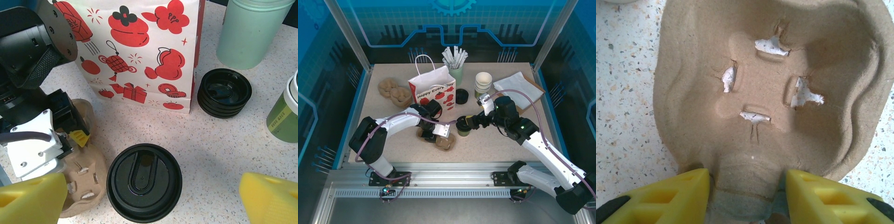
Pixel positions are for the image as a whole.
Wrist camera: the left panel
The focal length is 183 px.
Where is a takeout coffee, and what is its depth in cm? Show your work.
Pixel: (144, 182)
Opposite edges: (107, 183), (182, 183)
Size in the image = 182 - 107 = 75 px
Actual size ≈ 8.6 cm
Distance from the camera = focal length · actual size / size in the image = 183 · 8.6 / 75 = 21.0 cm
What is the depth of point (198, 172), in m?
0.31
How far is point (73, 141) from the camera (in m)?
0.31
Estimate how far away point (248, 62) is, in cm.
39.9
